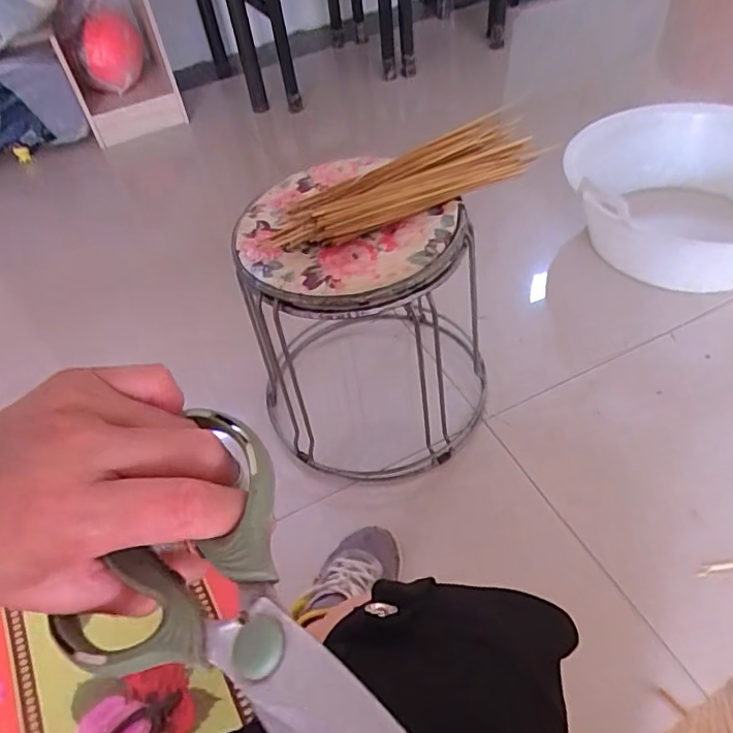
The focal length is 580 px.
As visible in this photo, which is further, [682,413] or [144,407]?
[682,413]

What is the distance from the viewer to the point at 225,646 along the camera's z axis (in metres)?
0.179

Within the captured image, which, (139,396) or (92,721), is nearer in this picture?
(139,396)

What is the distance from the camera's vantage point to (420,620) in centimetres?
28.2

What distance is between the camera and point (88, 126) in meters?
1.635

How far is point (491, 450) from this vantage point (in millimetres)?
864

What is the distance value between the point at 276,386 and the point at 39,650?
1.424 feet

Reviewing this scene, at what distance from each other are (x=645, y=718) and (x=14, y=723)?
715mm

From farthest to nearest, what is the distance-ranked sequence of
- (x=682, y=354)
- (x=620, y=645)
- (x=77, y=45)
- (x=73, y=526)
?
(x=77, y=45), (x=682, y=354), (x=620, y=645), (x=73, y=526)

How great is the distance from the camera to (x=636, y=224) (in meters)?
1.024

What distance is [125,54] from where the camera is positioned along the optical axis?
1.560 meters

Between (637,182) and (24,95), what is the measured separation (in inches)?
59.32

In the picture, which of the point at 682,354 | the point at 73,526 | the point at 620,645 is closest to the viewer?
the point at 73,526

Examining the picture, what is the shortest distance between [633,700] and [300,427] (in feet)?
1.722

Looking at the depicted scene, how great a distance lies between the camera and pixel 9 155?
5.458 feet

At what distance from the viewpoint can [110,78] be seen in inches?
63.16

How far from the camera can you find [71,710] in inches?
26.56

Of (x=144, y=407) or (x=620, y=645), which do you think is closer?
(x=144, y=407)

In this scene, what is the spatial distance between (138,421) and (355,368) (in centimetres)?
87.2

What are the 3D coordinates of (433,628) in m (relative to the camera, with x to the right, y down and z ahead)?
(0.032, 0.125, 0.277)

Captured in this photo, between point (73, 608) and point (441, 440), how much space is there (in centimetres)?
69.4

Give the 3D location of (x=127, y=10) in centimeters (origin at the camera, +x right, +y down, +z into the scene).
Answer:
(-63.8, -94.9, 154.4)

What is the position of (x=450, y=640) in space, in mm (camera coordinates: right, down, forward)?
(40, 129, 273)
